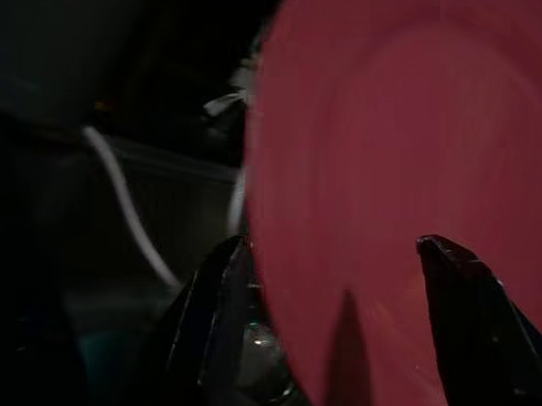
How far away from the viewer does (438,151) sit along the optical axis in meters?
0.166

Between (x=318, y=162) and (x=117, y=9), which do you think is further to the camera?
(x=117, y=9)

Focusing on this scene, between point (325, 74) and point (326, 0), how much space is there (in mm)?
23

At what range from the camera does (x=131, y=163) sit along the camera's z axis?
48.3cm

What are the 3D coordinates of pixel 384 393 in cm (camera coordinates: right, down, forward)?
(3.1, 5.2, 12.2)

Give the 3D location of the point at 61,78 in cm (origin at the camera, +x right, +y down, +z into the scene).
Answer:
(-16.2, -9.7, 36.1)

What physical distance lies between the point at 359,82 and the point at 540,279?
11.2 cm

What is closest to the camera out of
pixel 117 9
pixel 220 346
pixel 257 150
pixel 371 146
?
pixel 220 346

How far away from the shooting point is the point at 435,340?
9.1cm

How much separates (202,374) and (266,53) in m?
0.084

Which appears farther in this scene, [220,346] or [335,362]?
[335,362]

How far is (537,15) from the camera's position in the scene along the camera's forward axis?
0.188 meters

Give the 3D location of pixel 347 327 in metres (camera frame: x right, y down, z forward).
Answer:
(0.021, 0.034, 0.124)

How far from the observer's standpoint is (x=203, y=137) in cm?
58.5

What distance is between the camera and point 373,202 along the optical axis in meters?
0.145

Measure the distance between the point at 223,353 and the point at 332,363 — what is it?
0.048m

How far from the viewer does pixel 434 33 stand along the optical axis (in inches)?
6.84

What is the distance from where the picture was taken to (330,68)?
139 millimetres

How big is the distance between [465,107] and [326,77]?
0.240ft

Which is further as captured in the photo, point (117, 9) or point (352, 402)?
point (117, 9)

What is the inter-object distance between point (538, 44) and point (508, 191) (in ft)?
0.225

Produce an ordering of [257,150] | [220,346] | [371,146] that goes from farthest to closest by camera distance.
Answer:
1. [371,146]
2. [257,150]
3. [220,346]

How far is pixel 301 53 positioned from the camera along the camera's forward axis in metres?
0.130
